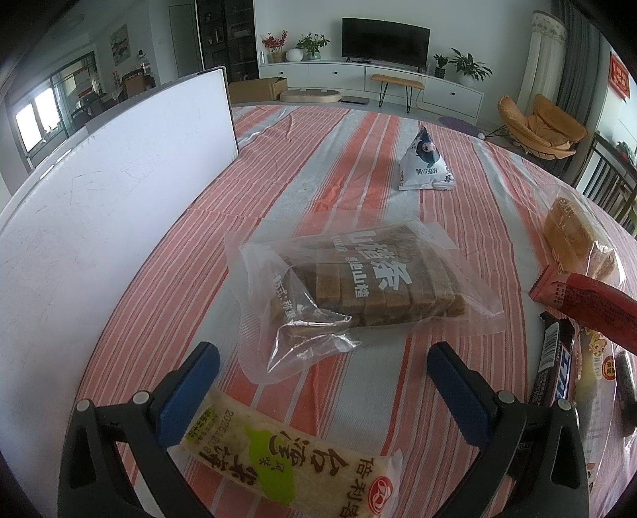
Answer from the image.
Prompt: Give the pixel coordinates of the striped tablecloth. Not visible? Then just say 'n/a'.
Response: (358, 159)

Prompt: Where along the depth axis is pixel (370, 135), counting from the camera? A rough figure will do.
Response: 10 inches

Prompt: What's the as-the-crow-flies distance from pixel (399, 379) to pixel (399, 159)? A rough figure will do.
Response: 8 inches

